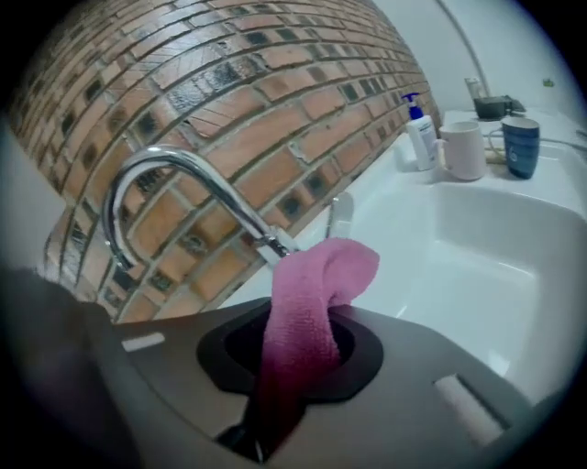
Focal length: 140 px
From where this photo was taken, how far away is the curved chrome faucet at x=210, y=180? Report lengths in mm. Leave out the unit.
124
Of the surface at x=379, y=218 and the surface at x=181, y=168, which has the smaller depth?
surface at x=181, y=168
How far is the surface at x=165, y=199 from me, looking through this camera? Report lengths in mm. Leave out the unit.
157
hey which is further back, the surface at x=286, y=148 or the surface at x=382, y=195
surface at x=382, y=195
